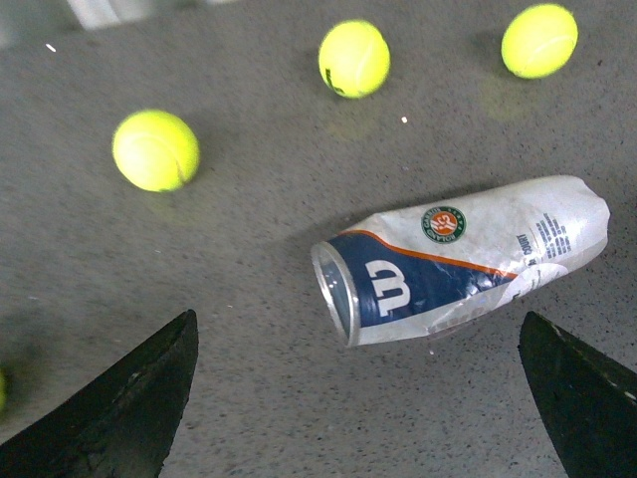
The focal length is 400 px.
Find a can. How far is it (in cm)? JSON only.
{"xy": [416, 271], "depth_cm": 25.1}
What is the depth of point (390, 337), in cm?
25.1
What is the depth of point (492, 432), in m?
0.275
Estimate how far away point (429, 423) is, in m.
0.277
